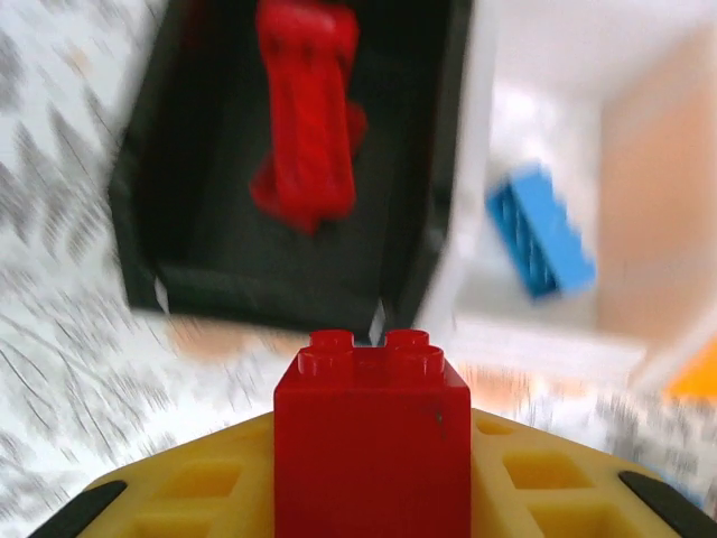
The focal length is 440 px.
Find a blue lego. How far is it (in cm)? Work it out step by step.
Position in the image: (540, 230)
Edges: (509, 175), (568, 292)
Span in pixels = sqrt((568 - 509)**2 + (292 - 175)**2) = 131 px
True span ~ 6.3 cm
Distance from the camera = focal length * true span / span in pixels = 440 * 6.3 / 131 = 21.2 cm
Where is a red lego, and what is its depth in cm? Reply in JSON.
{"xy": [372, 405], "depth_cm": 6.9}
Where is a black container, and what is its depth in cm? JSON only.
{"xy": [225, 240], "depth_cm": 22.3}
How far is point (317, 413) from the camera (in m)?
0.069
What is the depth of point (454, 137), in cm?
16.4
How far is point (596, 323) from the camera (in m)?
0.237
